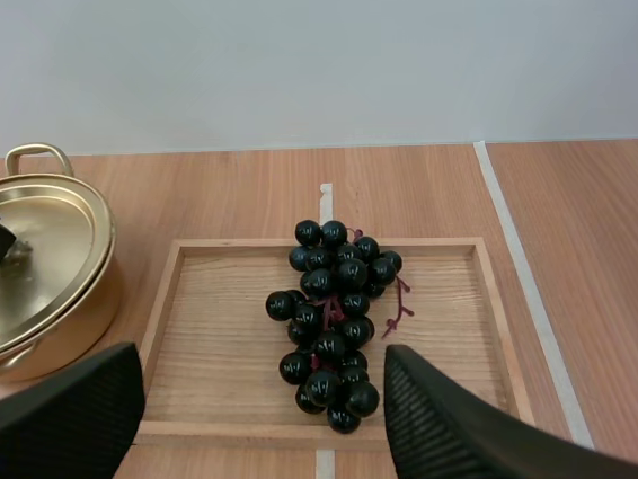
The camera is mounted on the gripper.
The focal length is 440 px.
Query: Work out how far the spot at (329, 274) is from the camera's viewpoint.
Result: 303 mm
Query: Depth estimate for the spot at (336, 169), please.
Result: 452 mm
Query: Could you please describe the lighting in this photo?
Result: Bright and fairly even
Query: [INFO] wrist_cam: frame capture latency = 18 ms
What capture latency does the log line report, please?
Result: 18 ms
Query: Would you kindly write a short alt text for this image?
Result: Shiny dark grapes with reddish stems lie in a shallow wooden tray between two black gripper fingers.
Query: Let me know the depth of the shallow wooden tray at (213, 310).
Result: 342 mm
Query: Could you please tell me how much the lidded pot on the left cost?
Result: Sorry, I can't tell its price from a photo.
